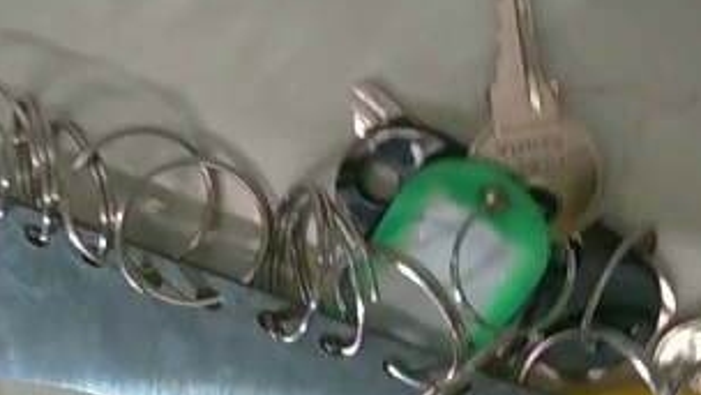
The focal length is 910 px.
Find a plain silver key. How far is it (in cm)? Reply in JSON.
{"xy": [526, 116], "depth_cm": 12.0}
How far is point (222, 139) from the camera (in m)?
0.137
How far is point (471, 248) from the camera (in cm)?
12.1
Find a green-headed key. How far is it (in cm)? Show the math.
Pixel: (469, 243)
Edges: (412, 173), (529, 298)
Size in pixels = √((529 - 412)² + (298 - 173)²) = 171 px
True size ≈ 2.3 cm
Distance = focal length × true size / size in pixels = 910 × 2.3 / 171 = 12.2 cm
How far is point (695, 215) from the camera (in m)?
0.120
